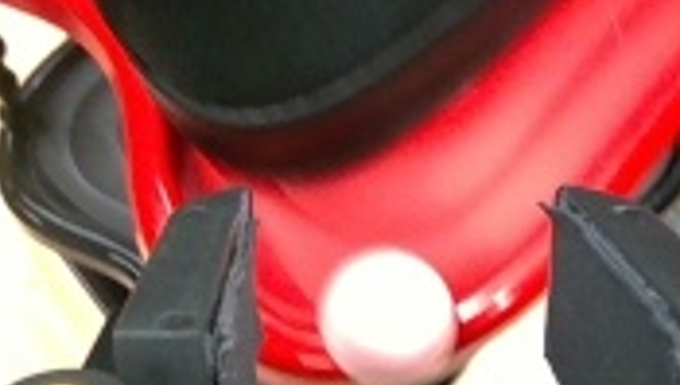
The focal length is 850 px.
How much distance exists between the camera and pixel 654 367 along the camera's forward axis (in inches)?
2.95

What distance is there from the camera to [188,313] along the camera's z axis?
0.242ft

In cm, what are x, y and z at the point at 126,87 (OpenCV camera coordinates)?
(-6.2, -3.1, 24.6)

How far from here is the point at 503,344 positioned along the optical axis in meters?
0.556

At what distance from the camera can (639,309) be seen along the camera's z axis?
7.8 cm

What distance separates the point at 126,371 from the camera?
7.1 cm

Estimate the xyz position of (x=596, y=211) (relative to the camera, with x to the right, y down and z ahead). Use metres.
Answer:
(0.028, 0.002, 0.093)

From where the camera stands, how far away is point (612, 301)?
0.083m

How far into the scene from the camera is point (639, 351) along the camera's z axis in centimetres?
7.8

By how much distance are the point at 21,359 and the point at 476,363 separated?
0.931ft

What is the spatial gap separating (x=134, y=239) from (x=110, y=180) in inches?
1.64

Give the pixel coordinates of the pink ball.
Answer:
(390, 316)

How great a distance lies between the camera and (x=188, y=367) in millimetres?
71
